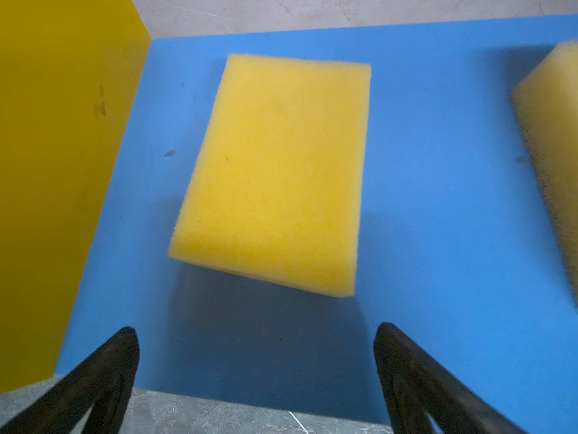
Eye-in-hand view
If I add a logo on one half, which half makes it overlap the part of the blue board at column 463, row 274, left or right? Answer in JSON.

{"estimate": "right"}

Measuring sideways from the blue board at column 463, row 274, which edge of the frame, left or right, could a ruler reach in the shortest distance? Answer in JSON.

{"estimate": "right"}

